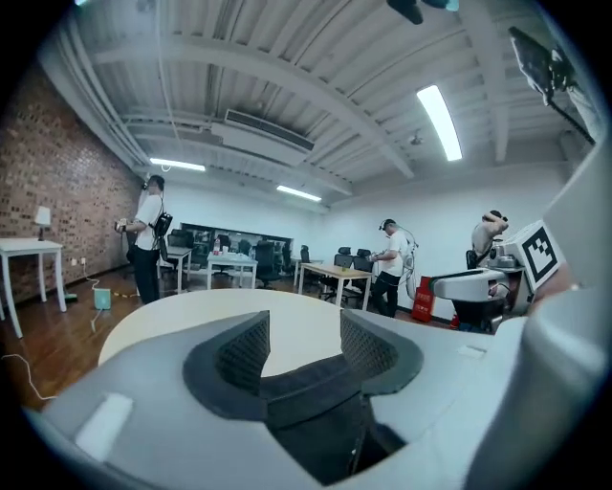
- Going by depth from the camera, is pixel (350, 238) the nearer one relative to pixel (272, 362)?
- No
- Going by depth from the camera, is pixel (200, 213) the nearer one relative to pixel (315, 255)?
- Yes
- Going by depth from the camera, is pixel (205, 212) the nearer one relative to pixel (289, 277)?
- Yes
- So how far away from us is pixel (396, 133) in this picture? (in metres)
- 1.73 metres
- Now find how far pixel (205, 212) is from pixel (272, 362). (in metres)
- 4.46 metres
